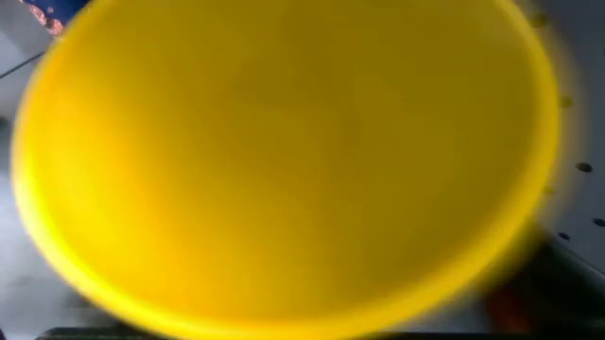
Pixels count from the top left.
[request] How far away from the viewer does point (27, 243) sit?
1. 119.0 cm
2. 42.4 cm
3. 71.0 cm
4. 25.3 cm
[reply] 4
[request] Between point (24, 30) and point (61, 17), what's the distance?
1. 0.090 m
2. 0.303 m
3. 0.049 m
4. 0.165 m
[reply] 4
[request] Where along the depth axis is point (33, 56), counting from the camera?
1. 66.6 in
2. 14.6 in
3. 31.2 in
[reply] 2
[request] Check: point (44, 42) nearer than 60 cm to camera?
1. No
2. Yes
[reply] 2
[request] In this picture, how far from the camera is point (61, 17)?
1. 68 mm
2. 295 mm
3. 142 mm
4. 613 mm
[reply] 2
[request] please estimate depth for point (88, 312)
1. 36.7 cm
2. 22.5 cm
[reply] 2
